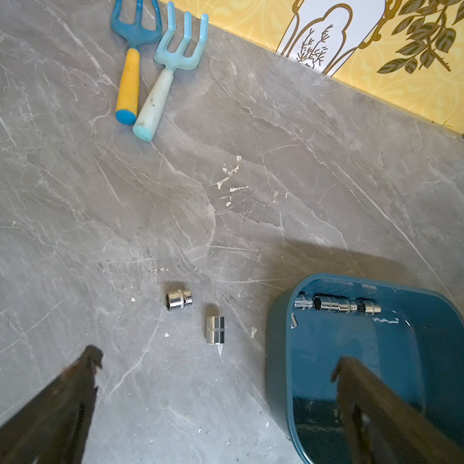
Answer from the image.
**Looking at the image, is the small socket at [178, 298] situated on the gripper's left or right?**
From what I can see, left.

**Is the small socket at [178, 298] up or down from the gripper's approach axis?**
Go down.

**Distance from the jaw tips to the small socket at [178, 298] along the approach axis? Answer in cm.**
Roughly 14.4 cm ahead of the tips.

